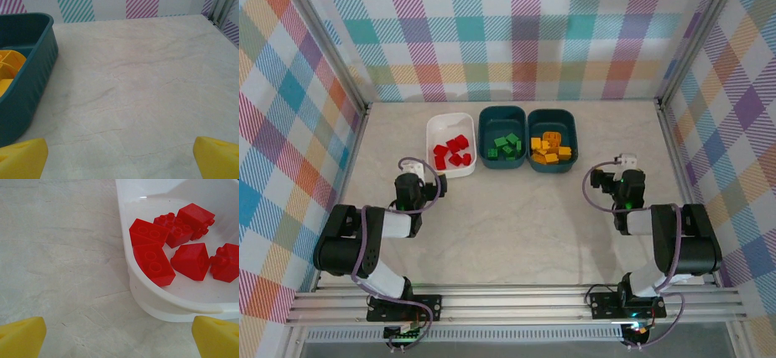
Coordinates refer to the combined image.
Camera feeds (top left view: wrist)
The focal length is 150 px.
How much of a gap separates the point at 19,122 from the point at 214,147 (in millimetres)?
185

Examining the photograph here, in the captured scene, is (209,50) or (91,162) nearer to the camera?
(91,162)

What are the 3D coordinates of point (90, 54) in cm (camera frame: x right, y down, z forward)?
(-5.3, -7.0, 28.8)

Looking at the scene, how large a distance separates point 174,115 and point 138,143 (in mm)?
61

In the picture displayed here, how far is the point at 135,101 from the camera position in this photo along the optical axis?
0.679ft

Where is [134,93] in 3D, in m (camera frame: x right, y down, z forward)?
(0.024, 0.005, 0.217)

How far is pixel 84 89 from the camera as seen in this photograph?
0.742 ft

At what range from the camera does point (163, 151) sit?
0.159 metres

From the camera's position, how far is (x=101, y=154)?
161mm

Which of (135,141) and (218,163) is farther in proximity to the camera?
(135,141)

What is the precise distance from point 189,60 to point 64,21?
1.112 ft

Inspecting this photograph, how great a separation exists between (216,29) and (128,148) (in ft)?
1.120

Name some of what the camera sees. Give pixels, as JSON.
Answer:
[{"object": "yellow tub", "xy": [5, 85]}]

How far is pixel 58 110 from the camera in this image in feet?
0.664

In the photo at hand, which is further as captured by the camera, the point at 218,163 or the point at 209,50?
the point at 209,50

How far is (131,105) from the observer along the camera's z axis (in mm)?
203

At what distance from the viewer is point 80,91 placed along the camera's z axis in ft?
0.736

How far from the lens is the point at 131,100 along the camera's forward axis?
0.208 meters
